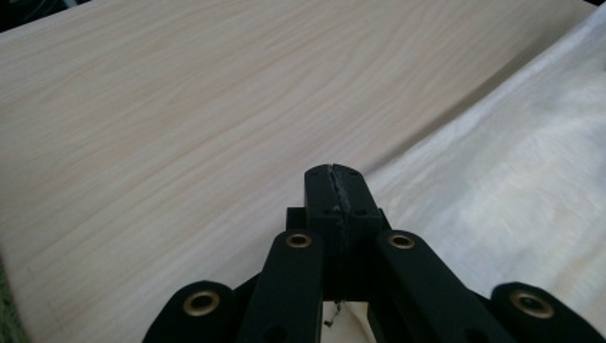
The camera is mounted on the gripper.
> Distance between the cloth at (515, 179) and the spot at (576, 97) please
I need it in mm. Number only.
114
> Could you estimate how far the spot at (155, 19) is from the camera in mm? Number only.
302
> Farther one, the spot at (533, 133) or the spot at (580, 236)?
spot at (533, 133)
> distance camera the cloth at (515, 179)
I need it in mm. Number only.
212
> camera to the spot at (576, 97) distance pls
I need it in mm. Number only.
256
